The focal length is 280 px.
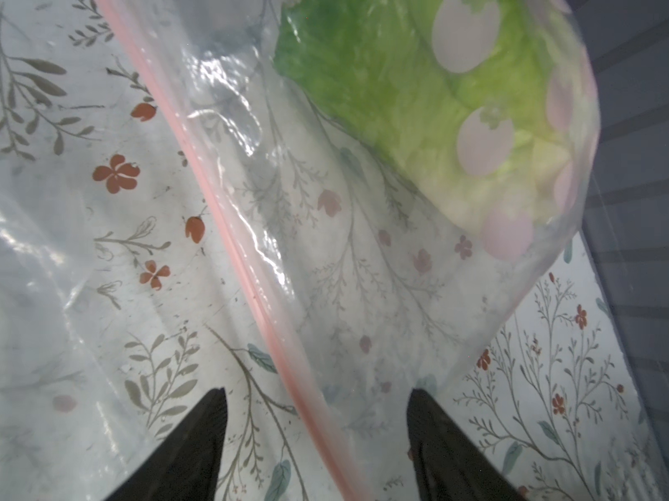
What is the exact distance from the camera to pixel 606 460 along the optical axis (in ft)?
0.836

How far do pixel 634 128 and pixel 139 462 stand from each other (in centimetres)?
40.1

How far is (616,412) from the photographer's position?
268mm

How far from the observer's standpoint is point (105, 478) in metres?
0.111

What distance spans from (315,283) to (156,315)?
0.078 m

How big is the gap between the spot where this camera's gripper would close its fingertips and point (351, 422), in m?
0.075

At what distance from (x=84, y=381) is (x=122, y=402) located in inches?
0.66

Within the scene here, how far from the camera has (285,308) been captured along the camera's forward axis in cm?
14.8

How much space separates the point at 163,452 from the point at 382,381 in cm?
12.8

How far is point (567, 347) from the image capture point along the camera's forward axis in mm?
247

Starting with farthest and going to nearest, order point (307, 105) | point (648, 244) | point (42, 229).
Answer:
point (648, 244)
point (307, 105)
point (42, 229)

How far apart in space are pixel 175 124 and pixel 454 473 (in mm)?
165

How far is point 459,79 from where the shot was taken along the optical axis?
0.337 feet

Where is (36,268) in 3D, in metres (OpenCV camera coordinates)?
(-0.120, 0.007, 0.107)

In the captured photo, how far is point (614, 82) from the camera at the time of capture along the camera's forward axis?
0.247 m

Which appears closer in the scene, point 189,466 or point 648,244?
point 189,466

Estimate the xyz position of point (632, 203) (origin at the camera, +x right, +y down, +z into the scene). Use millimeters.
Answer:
(268, -39, 268)

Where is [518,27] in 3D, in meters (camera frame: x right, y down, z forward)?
(0.064, -0.073, 0.101)

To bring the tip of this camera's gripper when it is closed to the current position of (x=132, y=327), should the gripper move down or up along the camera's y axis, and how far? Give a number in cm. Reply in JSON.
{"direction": "up", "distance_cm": 1.8}

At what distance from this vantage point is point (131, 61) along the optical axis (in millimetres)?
127

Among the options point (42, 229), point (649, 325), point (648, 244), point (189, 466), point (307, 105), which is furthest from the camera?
point (649, 325)

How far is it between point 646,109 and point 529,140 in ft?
0.731

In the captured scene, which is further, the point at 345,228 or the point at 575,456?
the point at 575,456

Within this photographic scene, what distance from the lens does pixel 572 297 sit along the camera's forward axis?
257 millimetres

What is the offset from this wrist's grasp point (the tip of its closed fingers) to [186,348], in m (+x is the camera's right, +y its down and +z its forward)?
(-0.064, -0.007, 0.031)

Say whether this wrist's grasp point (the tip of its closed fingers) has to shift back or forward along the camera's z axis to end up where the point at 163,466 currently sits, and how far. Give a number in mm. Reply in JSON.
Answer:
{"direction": "back", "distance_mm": 35}

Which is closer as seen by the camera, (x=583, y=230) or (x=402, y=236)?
(x=402, y=236)
